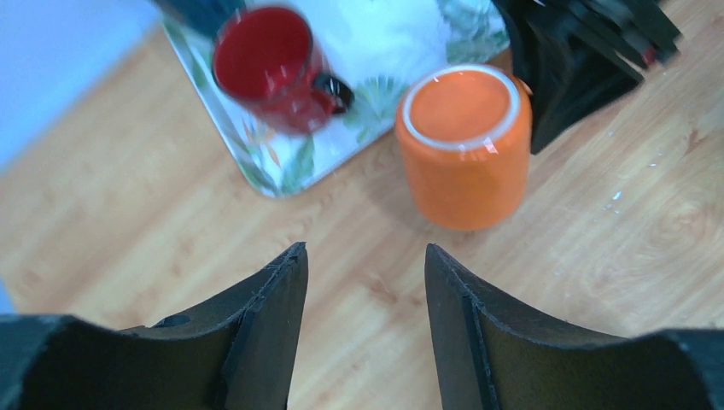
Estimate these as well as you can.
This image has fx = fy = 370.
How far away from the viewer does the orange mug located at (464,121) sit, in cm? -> It's roughly 21.5 centimetres from the lens.
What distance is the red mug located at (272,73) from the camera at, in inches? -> Approximately 14.0 inches.
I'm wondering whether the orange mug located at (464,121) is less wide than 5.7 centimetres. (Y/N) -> N
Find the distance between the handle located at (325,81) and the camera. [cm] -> That's 28.4 centimetres.
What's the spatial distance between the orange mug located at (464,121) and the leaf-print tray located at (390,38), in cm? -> Approximately 19.4 centimetres.
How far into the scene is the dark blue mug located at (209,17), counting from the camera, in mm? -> The camera is 366 millimetres from the dark blue mug located at (209,17).
